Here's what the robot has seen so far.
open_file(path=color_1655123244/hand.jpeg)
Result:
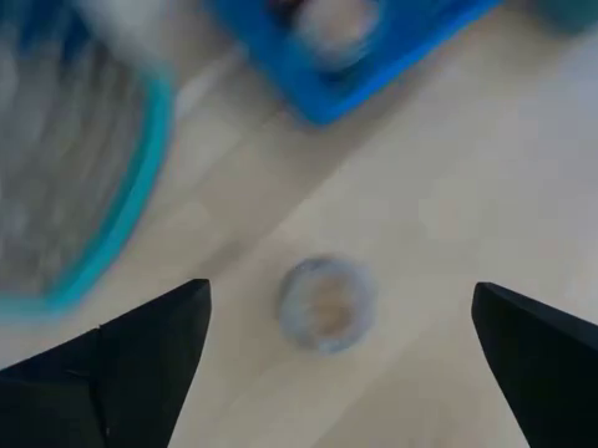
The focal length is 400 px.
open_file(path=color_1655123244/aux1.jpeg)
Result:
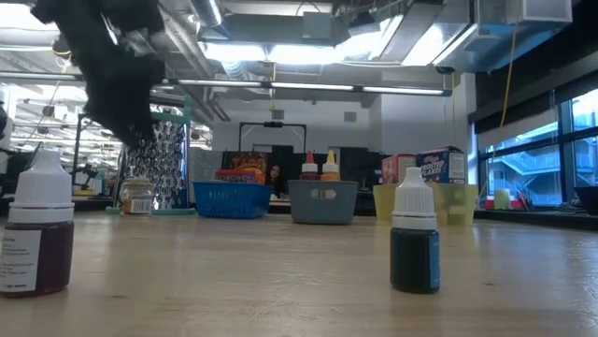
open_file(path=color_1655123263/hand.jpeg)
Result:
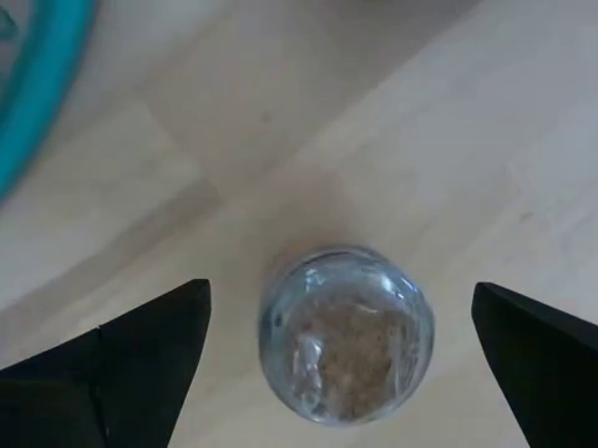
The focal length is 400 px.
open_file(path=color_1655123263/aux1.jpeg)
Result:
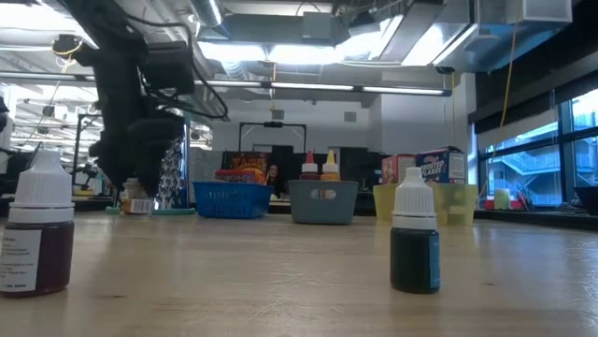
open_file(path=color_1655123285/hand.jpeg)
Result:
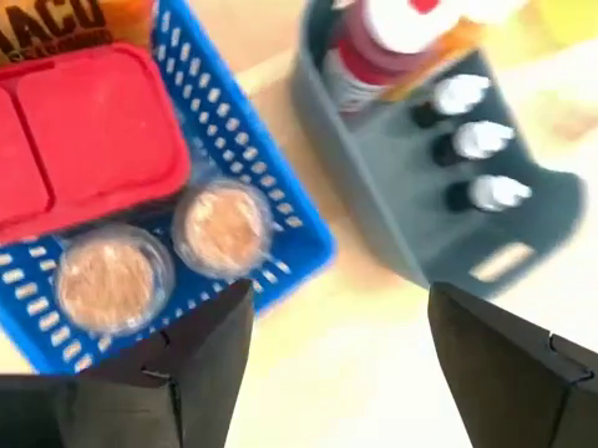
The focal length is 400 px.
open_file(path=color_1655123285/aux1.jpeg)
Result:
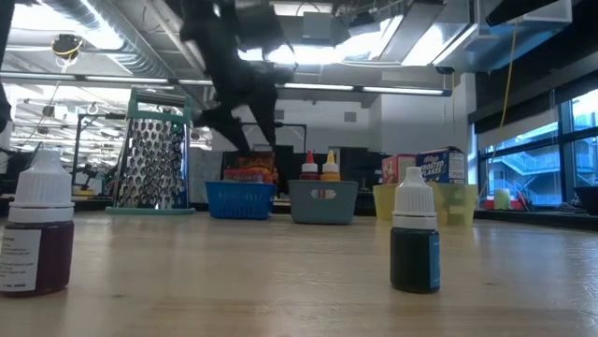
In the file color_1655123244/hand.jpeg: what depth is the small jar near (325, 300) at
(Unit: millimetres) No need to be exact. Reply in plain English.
Along the camera's viewing axis, the small jar near (325, 300) is 166mm out.
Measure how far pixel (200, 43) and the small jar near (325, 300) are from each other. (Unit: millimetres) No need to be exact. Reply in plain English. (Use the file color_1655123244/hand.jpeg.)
Going straight from pixel (200, 43) to the small jar near (325, 300) covers 172mm.
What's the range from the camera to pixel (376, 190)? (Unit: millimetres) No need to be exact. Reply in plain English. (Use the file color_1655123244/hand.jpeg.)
The distance from the camera to pixel (376, 190) is 232mm.
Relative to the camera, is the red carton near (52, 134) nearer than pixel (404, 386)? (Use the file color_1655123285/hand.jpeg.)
Yep.
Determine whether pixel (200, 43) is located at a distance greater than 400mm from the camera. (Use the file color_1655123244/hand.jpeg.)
Nope.
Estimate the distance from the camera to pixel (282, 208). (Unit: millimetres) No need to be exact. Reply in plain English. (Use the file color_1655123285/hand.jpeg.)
The z-distance from the camera to pixel (282, 208) is 167mm.
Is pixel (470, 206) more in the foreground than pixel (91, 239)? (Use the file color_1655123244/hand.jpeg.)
Nope.
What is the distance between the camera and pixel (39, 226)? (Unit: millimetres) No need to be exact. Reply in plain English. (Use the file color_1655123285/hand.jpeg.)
The camera depth at pixel (39, 226) is 115mm.
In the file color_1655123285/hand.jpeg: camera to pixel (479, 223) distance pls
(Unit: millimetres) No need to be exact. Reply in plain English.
In camera coordinates, pixel (479, 223) has a depth of 242mm.
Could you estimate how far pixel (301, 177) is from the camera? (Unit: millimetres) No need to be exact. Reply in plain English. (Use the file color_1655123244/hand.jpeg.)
The camera's distance to pixel (301, 177) comes out to 230mm.
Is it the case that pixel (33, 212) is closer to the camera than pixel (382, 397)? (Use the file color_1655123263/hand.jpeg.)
Nope.
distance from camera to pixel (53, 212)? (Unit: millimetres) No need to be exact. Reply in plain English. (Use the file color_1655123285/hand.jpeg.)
From the lens, pixel (53, 212) is about 117mm away.
